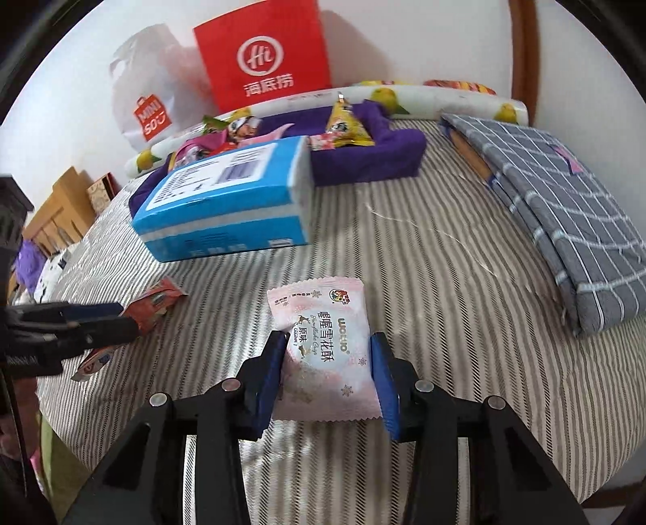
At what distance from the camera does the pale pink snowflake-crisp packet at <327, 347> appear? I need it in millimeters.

106 millimetres

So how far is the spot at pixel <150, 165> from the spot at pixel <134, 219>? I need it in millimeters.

371 millimetres

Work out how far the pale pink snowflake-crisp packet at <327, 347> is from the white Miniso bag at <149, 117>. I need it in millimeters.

579 millimetres

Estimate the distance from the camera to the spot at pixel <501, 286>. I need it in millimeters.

139 millimetres

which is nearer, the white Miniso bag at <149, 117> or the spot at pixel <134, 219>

the spot at pixel <134, 219>

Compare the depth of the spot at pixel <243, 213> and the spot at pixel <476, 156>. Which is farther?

the spot at pixel <476, 156>

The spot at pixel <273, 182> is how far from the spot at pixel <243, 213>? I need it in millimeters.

32 millimetres

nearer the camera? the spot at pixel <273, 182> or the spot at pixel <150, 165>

the spot at pixel <273, 182>

